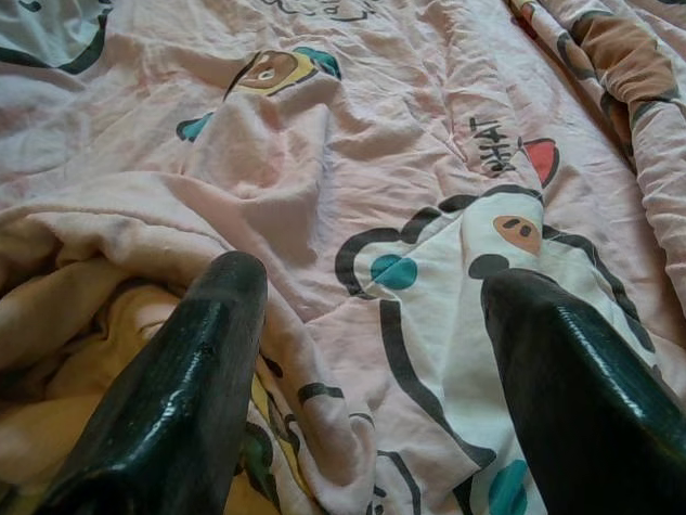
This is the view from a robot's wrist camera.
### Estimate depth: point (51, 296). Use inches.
6.3 inches or so.

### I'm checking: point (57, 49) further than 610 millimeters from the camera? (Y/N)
N

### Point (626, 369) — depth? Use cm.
Somewhere near 6.1 centimeters.

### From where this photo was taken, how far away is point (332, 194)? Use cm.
The camera is 27.2 centimeters from point (332, 194).

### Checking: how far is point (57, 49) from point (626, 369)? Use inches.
That's roughly 16.0 inches.

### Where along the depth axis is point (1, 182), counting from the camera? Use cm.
Around 24.7 centimeters.

